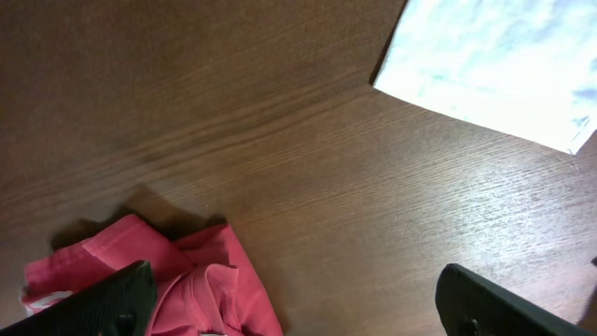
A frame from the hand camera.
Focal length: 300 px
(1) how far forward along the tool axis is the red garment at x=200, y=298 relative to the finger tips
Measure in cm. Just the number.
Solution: 10.6
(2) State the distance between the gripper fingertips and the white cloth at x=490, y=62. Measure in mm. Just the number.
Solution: 231
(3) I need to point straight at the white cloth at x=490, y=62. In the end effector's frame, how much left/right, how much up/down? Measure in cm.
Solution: 14.8 to the right / 4.9 up
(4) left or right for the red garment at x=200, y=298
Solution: left
